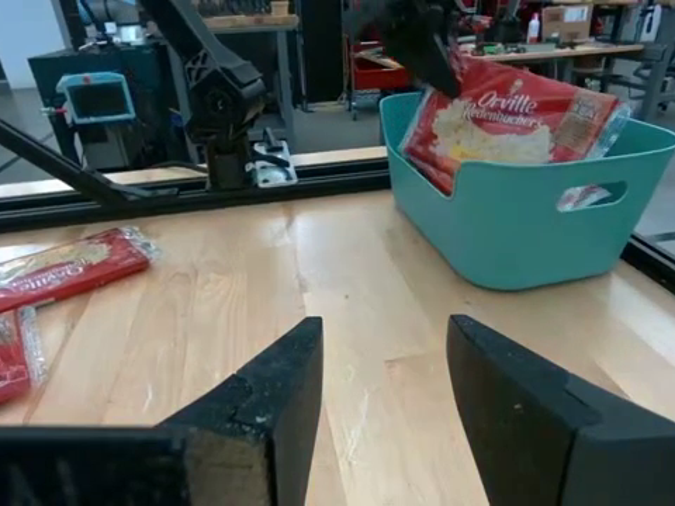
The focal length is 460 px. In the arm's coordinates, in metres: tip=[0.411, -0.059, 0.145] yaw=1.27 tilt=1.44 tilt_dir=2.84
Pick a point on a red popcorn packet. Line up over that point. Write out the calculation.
Red popcorn packet: pixel (63, 271)
Going straight down, the gripper lands: below the image
Error right in the image ≈ -0.274 m
Error up in the image ≈ 0.276 m
Image right, in the arm's axes = (cos(yaw), sin(yaw)) = (cos(1.27), sin(1.27)) = (0.296, 0.955)
Image up, in the arm's axes = (-sin(yaw), cos(yaw)) = (-0.955, 0.296)
Move = error right × image right + error up × image up = -0.274 × (0.296, 0.955) + 0.276 × (-0.955, 0.296) = (-0.345, -0.180) m
New position = tip + move = (0.411, -0.059) + (-0.345, -0.180) = (0.066, -0.239) m
Distance to move = √((-0.345)² + (-0.180)²) = 0.389 m
Lined up before the move (within 0.02 m)? 0.389 ≥ 0.02, so no
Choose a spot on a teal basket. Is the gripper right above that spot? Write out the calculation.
Teal basket: pixel (516, 245)
Going straight down, the gripper lands: below the image
Error right in the image ≈ 0.122 m
Error up in the image ≈ 0.230 m
Image right, in the arm's axes = (cos(yaw), sin(yaw)) = (cos(1.27), sin(1.27)) = (0.296, 0.955)
Image up, in the arm's axes = (-sin(yaw), cos(yaw)) = (-0.955, 0.296)
Move = error right × image right + error up × image up = 0.122 × (0.296, 0.955) + 0.230 × (-0.955, 0.296) = (-0.184, 0.185) m
New position = tip + move = (0.411, -0.059) + (-0.184, 0.185) = (0.227, 0.126) m
Distance to move = √((-0.184)² + 0.185²) = 0.261 m
Lined up (within 0.02 m)? 0.261 ≥ 0.02, so no
